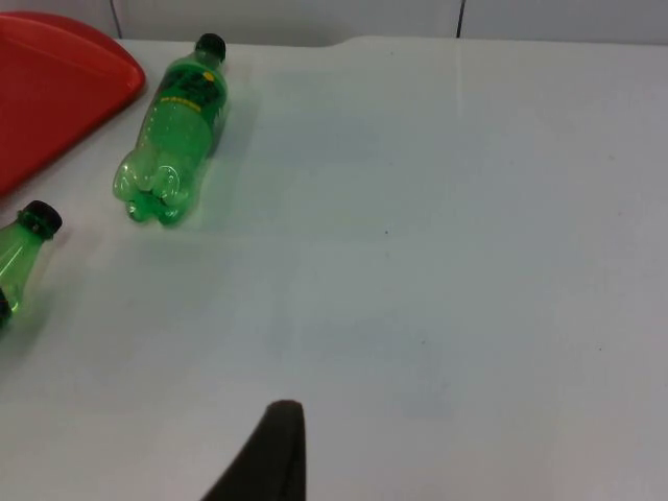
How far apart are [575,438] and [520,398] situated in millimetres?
41

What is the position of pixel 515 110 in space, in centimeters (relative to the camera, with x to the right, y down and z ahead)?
(18.0, -15.7, 63.4)

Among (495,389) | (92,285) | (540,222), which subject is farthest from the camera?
(540,222)

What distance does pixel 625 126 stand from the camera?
2.016 ft

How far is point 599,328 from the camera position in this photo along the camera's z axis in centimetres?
46.2

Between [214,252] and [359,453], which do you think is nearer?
[359,453]

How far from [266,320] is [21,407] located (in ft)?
0.565

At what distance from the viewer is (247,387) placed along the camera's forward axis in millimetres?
433

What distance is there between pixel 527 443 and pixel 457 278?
0.455 ft

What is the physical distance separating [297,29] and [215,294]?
15.10 inches

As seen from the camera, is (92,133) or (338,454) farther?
(92,133)

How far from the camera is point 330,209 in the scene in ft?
1.789

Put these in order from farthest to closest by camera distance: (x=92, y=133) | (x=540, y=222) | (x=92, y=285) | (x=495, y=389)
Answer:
(x=92, y=133)
(x=540, y=222)
(x=92, y=285)
(x=495, y=389)

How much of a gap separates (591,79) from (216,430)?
0.522 m

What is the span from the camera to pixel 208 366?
44.5 centimetres

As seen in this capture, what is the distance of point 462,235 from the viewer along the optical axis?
1.717ft

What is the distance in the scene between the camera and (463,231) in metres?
0.526

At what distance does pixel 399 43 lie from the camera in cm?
71.7

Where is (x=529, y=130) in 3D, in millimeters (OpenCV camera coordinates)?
(188, -132, 611)

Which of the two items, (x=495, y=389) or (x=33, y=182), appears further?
(x=33, y=182)

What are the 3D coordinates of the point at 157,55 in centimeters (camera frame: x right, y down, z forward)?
(-19.3, -23.4, 70.3)

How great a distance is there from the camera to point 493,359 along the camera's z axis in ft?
1.460

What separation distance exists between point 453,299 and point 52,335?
0.295m
